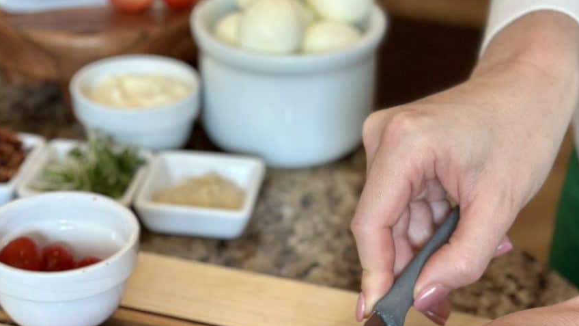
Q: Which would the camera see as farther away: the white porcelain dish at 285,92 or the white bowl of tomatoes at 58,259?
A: the white porcelain dish
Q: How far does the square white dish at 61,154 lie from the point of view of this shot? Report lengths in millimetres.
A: approximately 872 millimetres
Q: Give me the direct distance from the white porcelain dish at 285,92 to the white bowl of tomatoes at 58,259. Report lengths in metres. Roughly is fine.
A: approximately 0.21 metres
